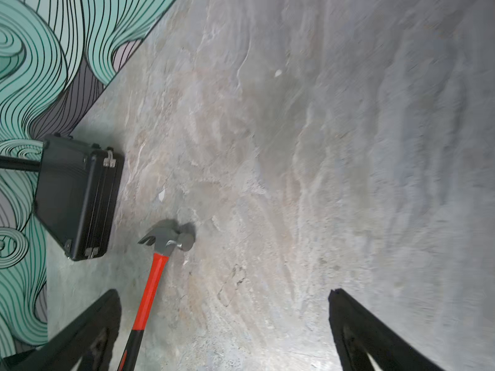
- Gripper needs to face the handle. What's the shift across and up/down? Use mm.
- 124 millimetres left, 230 millimetres down
- Is the gripper going to be short of the black case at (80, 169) even after moving 180 millimetres in the direction it points? True or false?
- true
- what sideways move puts the gripper in line with the black case? Use mm.
- 279 millimetres left
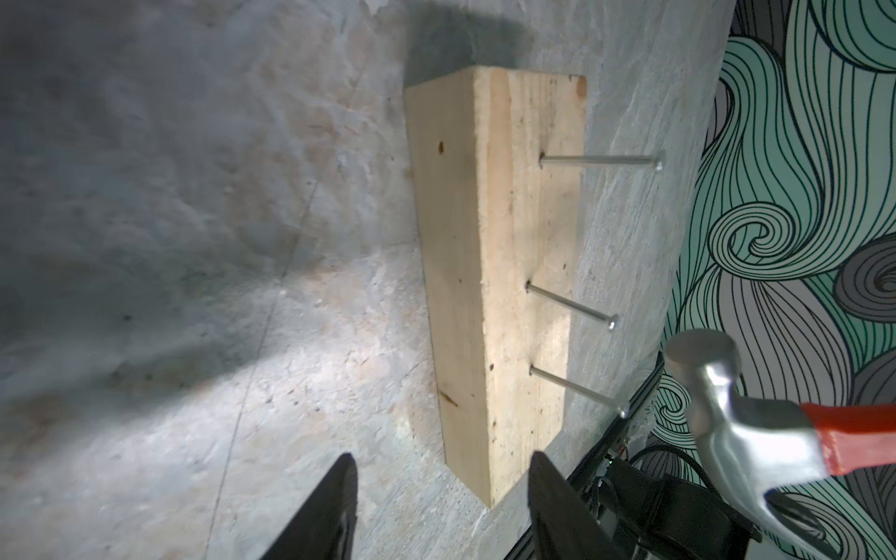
- Gripper needs to face the wooden board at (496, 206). What's the shift across and up/down? Use mm.
- 21 millimetres right, 59 millimetres up
- Is the gripper going to be short of the wooden board even after moving 100 millimetres in the direction it points? True or false?
- false
- what sideways move puts the gripper in line with the hammer? Use mm.
- 125 millimetres right
